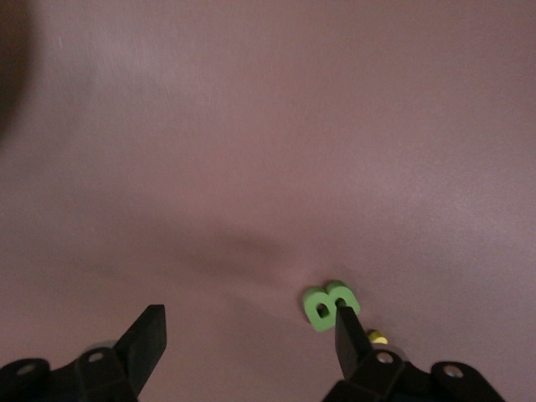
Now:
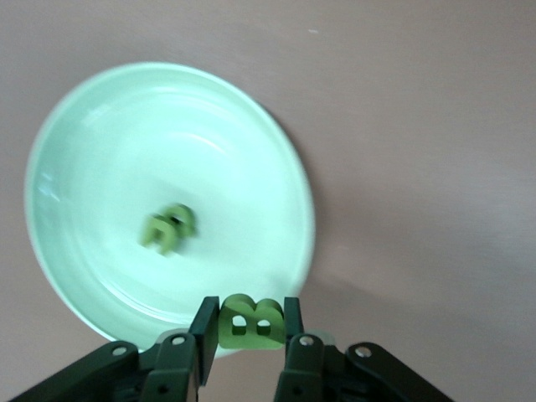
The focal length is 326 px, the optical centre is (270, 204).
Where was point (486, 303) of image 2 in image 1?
[230, 103]
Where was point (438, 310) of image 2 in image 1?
[180, 117]
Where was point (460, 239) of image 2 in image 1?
[192, 24]
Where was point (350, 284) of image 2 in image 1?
[74, 91]
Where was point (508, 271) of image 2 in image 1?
[249, 61]
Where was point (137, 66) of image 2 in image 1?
out of view
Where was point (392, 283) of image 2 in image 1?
[123, 86]
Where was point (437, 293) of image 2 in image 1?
[176, 95]
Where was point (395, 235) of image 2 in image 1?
[118, 23]
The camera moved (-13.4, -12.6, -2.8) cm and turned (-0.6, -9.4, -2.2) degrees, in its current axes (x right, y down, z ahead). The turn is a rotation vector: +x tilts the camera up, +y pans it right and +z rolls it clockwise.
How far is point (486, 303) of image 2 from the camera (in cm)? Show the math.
In image 1: (230, 103)
Lens distortion: small
With the camera's turn undone = (230, 103) rotated by (0.6, 9.4, 2.2) degrees = (288, 99)
Shift in y = 99 − 303 = -204 px
Pixels from centre = 99 − 204 = -105 px
Depth = (focal length × move down − pixels from centre × move ahead) ÷ shift = (326 × (-12.6) − (-105) × (-2.8)) ÷ (-204) = (-4107.6 − 294) ÷ (-204) = -4401.6 ÷ (-204) = 21.6 cm
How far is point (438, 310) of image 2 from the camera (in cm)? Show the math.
In image 1: (180, 117)
Lens distortion: small
With the camera's turn undone = (180, 117) rotated by (0.6, 9.4, 2.2) degrees = (239, 114)
Shift in x = 239 − 438 = -199 px
Pixels from centre = 239 − 270 = -31 px
Depth = (focal length × move right − pixels from centre × move ahead) ÷ shift = (326 × (-13.4) − (-31) × (-2.8)) ÷ (-199) = (-4368.4 − 86.8) ÷ (-199) = -4455.2 ÷ (-199) = 22.4 cm
